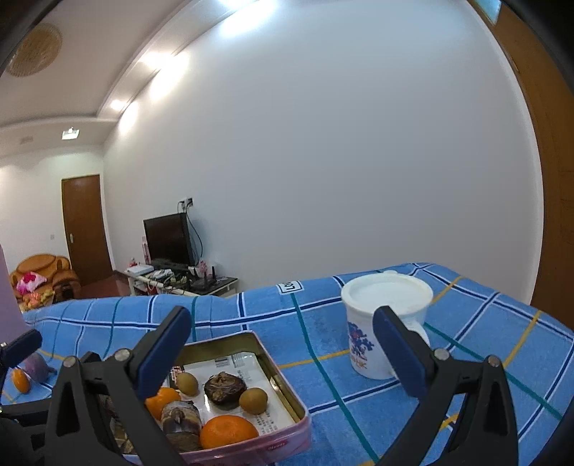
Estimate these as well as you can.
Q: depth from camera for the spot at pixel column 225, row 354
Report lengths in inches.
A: 9.7 in, roughly.
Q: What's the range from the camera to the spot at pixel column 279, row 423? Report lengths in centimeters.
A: Close to 15.4 cm.
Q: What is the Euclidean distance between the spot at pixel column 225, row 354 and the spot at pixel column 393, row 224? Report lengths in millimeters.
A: approx 995 mm
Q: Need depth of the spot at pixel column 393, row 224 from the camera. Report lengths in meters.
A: About 0.980 m from the camera.
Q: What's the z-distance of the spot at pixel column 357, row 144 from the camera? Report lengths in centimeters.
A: Around 98.3 cm.
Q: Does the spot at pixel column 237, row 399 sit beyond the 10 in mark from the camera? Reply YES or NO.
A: NO
